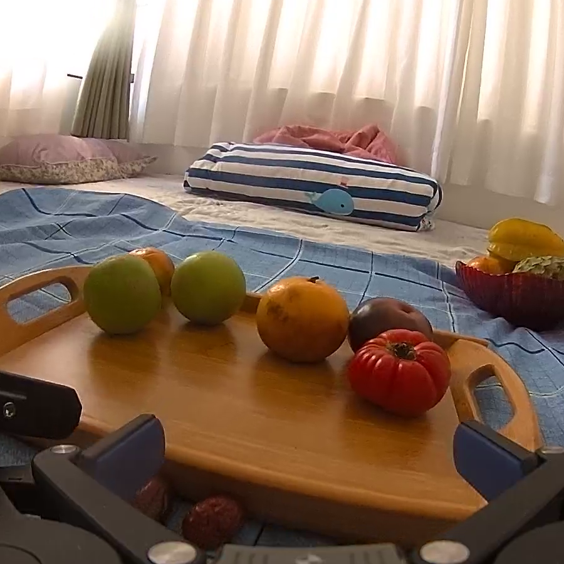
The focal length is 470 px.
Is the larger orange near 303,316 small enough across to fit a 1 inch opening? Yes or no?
no
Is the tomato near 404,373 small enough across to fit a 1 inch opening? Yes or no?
no
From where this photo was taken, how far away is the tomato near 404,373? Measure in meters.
Its depth is about 0.266 meters.
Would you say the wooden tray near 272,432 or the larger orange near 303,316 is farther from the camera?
The larger orange is the farther one.
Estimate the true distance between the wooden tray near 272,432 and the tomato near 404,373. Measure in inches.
Close to 3.3 inches.
